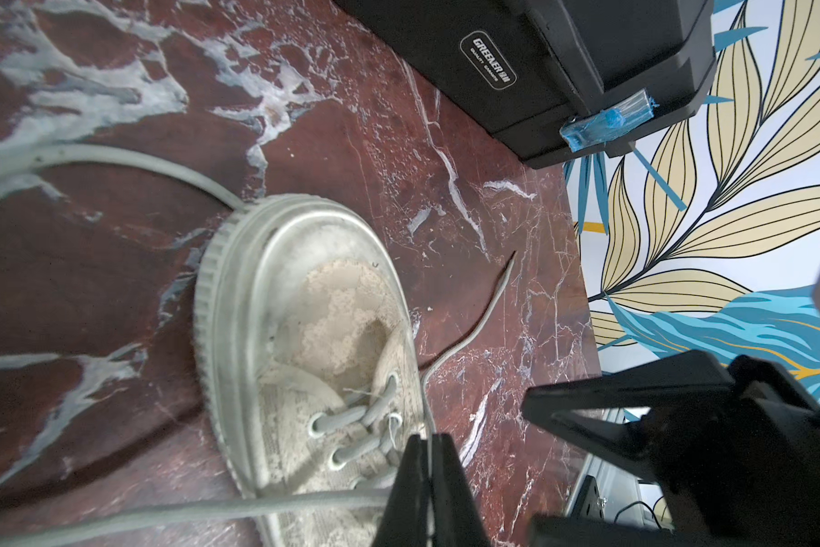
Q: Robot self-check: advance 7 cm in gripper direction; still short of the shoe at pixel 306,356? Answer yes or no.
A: No.
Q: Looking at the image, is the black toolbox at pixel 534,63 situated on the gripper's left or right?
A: I'd say right.
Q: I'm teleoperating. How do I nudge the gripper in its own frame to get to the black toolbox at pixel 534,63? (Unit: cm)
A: Shift 8.1 cm to the right, 11.6 cm up and 21.4 cm forward.
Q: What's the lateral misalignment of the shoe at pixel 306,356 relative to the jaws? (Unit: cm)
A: Best guess: 5.2 cm to the left.
